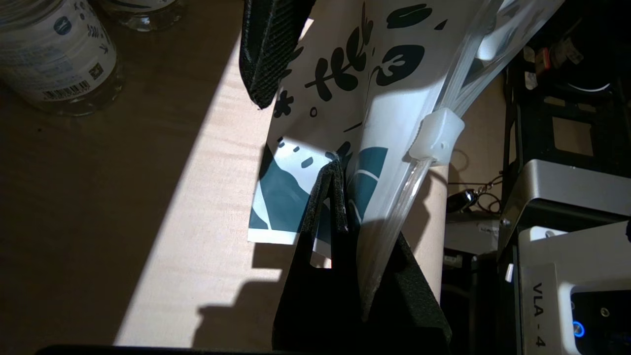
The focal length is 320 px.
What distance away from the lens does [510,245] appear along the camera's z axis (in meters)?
0.389

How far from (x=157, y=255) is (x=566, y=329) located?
35.8cm

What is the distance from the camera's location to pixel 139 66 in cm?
25.5

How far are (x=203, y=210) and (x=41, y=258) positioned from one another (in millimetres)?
100

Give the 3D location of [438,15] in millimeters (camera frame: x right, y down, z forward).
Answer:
(34, -46, 87)

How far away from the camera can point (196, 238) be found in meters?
0.216

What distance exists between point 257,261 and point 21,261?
143 millimetres

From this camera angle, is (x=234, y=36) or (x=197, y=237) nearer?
(x=197, y=237)

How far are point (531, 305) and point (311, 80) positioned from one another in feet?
1.161

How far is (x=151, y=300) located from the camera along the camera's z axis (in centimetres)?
19.9

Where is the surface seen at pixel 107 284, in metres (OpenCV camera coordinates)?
(-0.130, 0.064, 0.198)

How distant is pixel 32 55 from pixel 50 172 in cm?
8.0

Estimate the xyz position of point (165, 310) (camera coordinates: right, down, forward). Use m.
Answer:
(-0.093, 0.080, 0.198)

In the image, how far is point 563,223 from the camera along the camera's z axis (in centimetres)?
38.0

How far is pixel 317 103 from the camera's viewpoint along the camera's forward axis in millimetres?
134

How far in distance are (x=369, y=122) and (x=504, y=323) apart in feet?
1.317

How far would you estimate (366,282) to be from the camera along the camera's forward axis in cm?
7.3

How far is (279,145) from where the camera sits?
138 millimetres

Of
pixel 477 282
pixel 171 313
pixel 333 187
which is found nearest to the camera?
pixel 333 187

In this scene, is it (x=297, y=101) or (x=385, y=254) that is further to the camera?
(x=297, y=101)

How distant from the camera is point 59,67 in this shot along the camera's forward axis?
18.8 centimetres

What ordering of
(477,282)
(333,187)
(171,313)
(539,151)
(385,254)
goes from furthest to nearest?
(477,282), (539,151), (171,313), (333,187), (385,254)

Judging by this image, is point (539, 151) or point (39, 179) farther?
point (539, 151)
